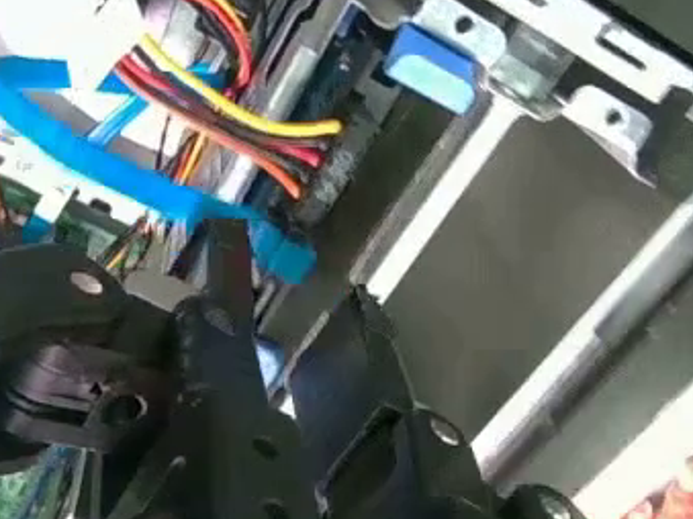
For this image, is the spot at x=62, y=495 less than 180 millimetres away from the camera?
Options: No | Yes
No
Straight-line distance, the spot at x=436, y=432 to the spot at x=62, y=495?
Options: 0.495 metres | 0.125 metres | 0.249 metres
0.249 metres
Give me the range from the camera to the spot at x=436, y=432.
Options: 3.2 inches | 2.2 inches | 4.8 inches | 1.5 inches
4.8 inches
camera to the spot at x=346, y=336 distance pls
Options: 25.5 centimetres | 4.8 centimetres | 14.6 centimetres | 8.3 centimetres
14.6 centimetres
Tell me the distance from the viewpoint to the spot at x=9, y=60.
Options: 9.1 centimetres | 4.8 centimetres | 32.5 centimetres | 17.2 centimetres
17.2 centimetres
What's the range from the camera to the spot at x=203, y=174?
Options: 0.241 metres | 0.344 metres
0.241 metres
